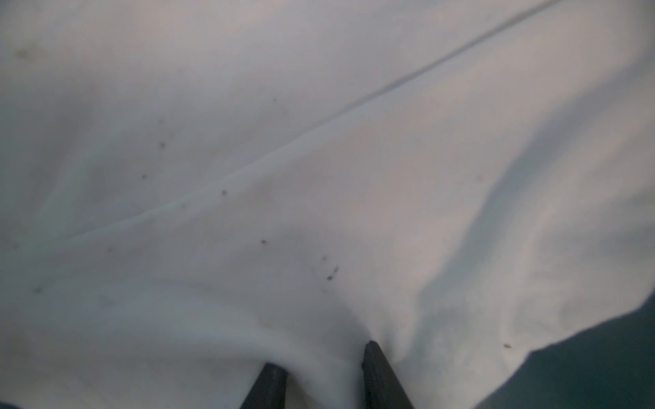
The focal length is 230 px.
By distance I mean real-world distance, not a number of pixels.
Question: I'm wondering how far pixel (571, 357) is from pixel (564, 84).
Answer: The segment joining pixel (564, 84) and pixel (571, 357) has a length of 0.102 metres.

Question: I'm wondering how far pixel (294, 340) is from pixel (189, 54).
Answer: The segment joining pixel (189, 54) and pixel (294, 340) has a length of 0.121 metres.

Question: I'm wondering how far pixel (468, 118) is from pixel (479, 330).
Answer: The segment joining pixel (479, 330) and pixel (468, 118) has a length of 0.081 metres.

Question: please estimate depth for pixel (189, 54)
Answer: From the look of it, pixel (189, 54) is 0.098 metres from the camera.

